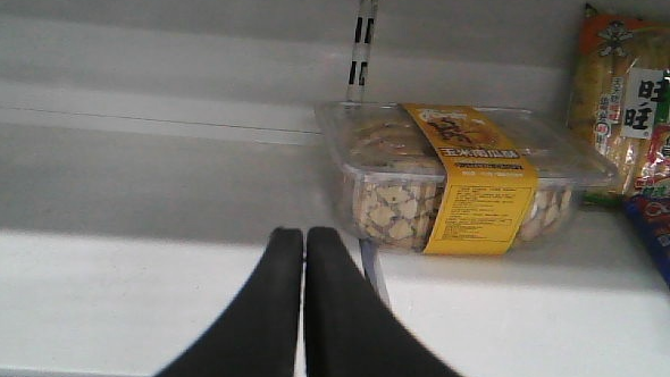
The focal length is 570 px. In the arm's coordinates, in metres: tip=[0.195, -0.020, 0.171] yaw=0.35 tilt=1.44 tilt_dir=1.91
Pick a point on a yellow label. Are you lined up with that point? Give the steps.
Yellow label: pixel (492, 181)
Where the gripper would land if lowered straight down: below the picture
Error right in the picture ≈ 0.159 m
Error up in the picture ≈ 0.272 m
Picture right, in the arm's axes = (cos(yaw), sin(yaw)) = (cos(0.35), sin(0.35)) = (0.939, 0.343)
Picture up, in the arm's axes = (-sin(yaw), cos(yaw)) = (-0.343, 0.939)
Move = error right × picture right + error up × picture up = 0.159 × (0.939, 0.343) + 0.272 × (-0.343, 0.939) = (0.056, 0.310) m
Goal = tip + move = (0.195, -0.020) + (0.056, 0.310) = (0.251, 0.290) m
Length of the move = √(0.056² + 0.310²) = 0.315 m
Lined up (within 0.02 m)? 0.315 ≥ 0.02, so no
